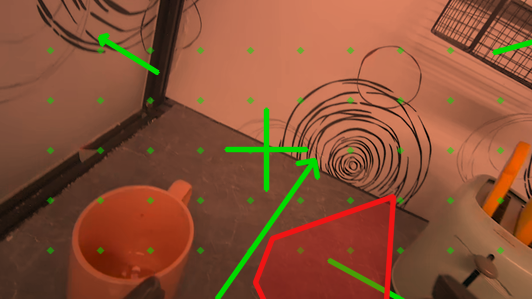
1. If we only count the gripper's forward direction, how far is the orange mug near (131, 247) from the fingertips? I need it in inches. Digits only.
5.4
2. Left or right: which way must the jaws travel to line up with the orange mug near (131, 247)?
left
